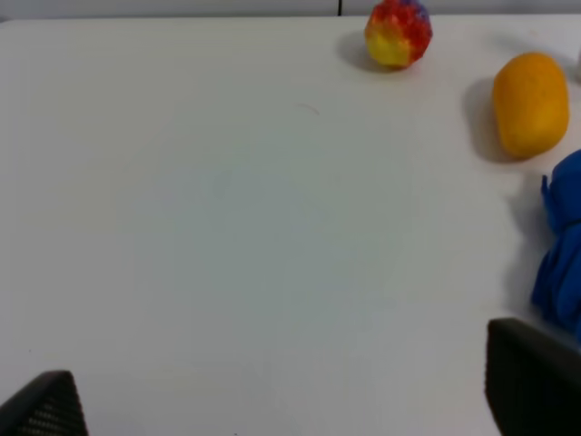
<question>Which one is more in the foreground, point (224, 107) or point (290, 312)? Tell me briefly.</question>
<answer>Point (290, 312) is closest.</answer>
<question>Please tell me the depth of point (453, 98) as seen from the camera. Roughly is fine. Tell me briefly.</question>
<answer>Around 57cm.</answer>
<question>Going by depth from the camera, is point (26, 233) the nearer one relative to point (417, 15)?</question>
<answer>yes</answer>
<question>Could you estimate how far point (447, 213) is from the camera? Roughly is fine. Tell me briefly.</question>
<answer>Point (447, 213) sits about 48cm away.</answer>
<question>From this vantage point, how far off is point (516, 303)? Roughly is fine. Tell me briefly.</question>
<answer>The depth is 42cm.</answer>
